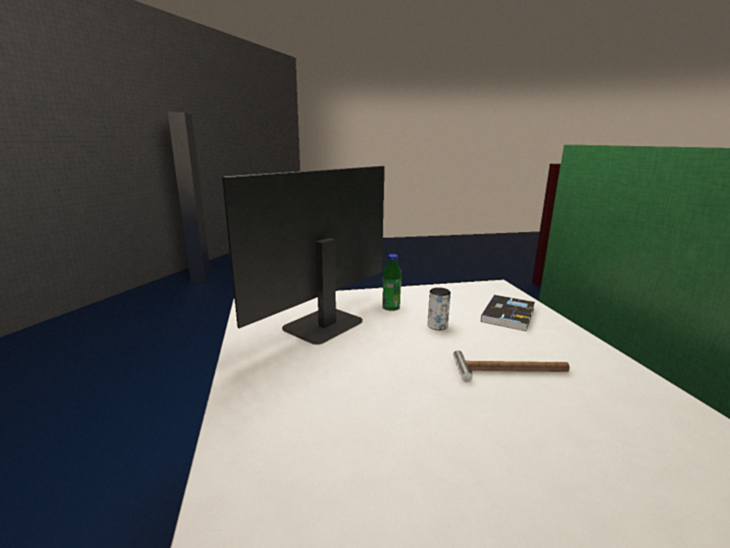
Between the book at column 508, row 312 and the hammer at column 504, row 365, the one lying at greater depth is the book.
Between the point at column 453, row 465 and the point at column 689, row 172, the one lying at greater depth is the point at column 689, row 172.
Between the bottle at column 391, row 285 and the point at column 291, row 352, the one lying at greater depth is the bottle at column 391, row 285.
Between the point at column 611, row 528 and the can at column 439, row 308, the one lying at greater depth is the can at column 439, row 308.
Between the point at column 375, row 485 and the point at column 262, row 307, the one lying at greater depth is the point at column 262, row 307.
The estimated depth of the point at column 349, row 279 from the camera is 1.316 m.
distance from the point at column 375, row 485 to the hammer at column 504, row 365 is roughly 0.489 m
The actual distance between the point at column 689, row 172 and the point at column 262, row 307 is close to 1.225 m.
